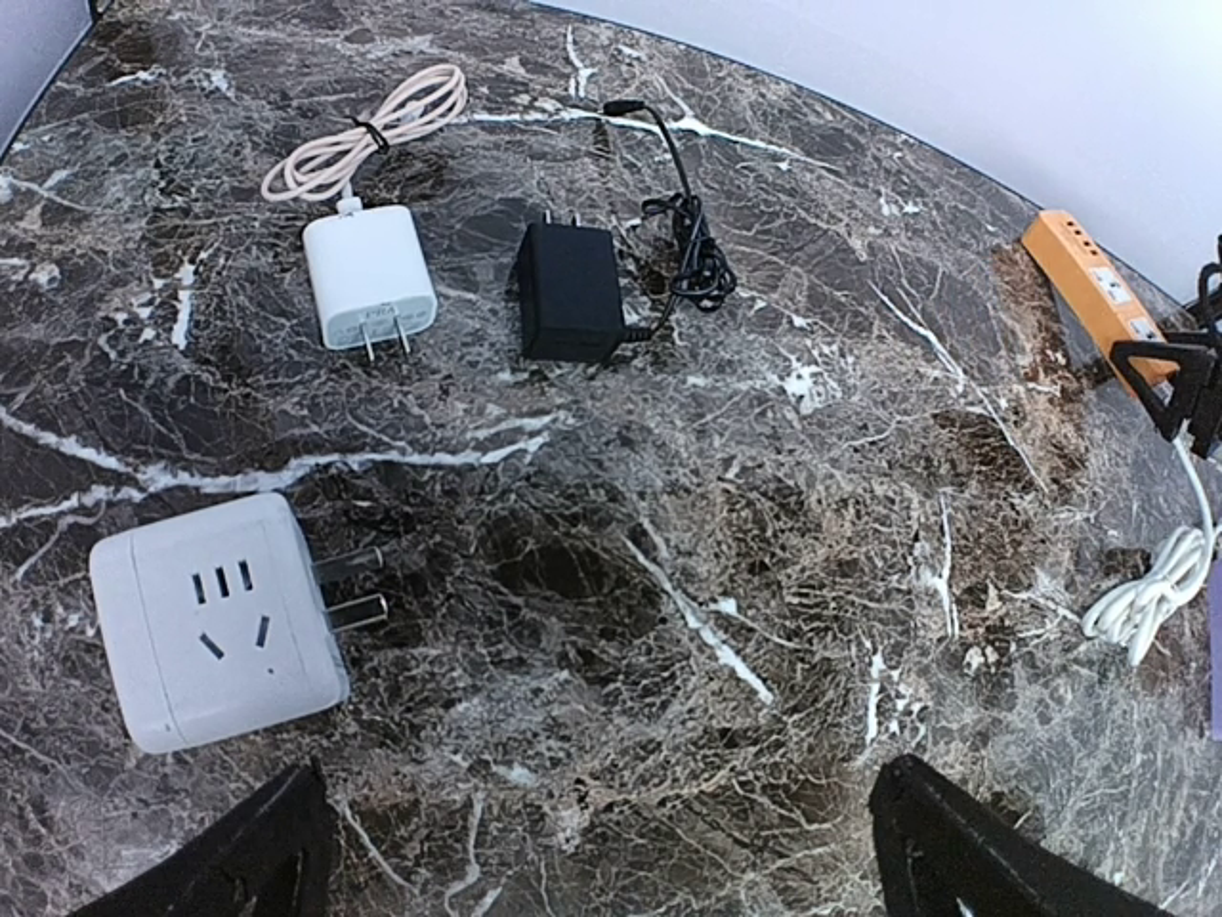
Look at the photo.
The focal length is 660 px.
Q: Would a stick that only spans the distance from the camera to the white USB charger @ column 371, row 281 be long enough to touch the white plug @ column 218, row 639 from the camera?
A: yes
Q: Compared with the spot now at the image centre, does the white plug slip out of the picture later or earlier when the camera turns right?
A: earlier
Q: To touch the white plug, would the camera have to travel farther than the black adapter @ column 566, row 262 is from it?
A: no
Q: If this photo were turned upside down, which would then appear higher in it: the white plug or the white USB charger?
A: the white plug
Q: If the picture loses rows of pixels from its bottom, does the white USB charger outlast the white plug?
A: yes
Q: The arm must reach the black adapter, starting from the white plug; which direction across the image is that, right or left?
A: right
